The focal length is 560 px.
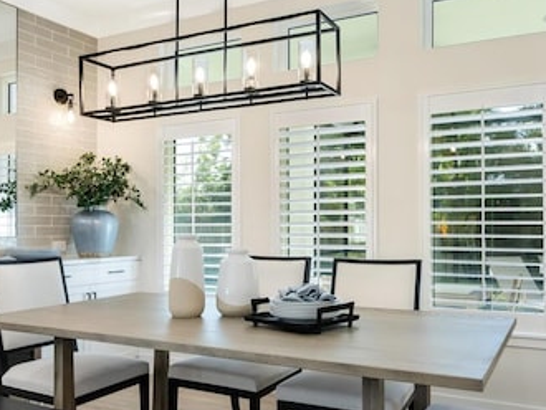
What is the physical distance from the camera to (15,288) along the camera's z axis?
2934 mm

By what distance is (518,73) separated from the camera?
3.42m

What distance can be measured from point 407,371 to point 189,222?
3221mm

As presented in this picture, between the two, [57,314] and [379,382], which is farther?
[57,314]

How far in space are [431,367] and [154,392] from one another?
1.52 metres

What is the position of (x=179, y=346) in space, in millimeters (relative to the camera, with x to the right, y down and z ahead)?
(-319, 484, 1907)

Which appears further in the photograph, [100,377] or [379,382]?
[100,377]

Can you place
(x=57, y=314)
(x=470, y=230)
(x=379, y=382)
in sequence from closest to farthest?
(x=379, y=382) < (x=57, y=314) < (x=470, y=230)

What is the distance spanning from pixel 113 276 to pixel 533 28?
348 cm

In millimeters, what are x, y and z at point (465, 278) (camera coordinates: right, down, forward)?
(1198, 461, 3509)

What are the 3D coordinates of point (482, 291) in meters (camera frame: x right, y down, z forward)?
(1.28, 0.54, 3.46)

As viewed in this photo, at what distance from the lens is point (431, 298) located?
11.9ft

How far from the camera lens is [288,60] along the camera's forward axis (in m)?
4.19

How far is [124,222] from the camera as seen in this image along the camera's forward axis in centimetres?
496

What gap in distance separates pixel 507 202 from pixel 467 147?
0.42 meters

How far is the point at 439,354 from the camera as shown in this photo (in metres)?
1.76

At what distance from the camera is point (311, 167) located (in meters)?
4.06

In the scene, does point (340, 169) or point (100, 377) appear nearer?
point (100, 377)

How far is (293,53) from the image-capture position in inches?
166

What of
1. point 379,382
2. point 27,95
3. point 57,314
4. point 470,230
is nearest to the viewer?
point 379,382

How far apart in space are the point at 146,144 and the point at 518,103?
2929mm

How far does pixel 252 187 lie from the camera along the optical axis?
14.1 feet

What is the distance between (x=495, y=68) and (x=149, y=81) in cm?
209
